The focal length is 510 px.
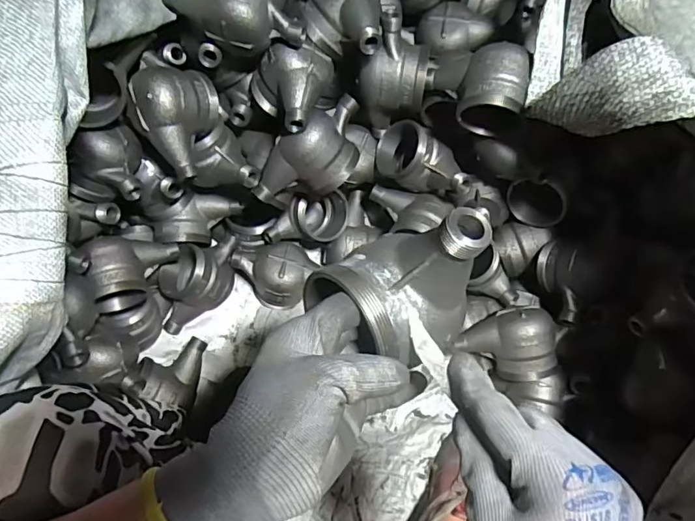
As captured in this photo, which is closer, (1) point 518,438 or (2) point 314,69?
(1) point 518,438

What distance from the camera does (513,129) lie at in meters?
0.591

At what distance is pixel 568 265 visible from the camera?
0.631 meters

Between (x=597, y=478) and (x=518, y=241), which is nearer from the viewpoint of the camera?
(x=597, y=478)

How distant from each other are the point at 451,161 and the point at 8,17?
47.8 cm

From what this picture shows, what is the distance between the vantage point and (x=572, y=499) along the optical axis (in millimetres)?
216

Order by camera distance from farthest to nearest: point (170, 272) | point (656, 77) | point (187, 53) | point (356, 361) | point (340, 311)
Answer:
point (170, 272) > point (187, 53) > point (656, 77) > point (340, 311) > point (356, 361)

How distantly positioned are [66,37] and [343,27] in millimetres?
300

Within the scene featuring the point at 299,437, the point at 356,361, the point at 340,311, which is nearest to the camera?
the point at 299,437

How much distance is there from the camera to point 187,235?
0.724 meters

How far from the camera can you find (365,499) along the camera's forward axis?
0.631 metres

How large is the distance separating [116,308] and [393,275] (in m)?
0.518

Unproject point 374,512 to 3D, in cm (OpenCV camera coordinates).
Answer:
(3.4, 31.0, 62.9)

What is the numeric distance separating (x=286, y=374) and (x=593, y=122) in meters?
0.372

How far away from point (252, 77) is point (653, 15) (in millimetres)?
454

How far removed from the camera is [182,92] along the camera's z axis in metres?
0.575

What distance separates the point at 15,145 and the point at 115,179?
255mm

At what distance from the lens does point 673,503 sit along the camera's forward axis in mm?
480

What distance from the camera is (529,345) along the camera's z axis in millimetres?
628

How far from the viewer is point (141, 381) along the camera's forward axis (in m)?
0.605

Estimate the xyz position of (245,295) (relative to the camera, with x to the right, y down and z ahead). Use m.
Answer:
(-0.158, 0.055, 0.795)

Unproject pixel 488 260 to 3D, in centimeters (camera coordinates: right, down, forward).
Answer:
(19.0, 0.0, 69.0)
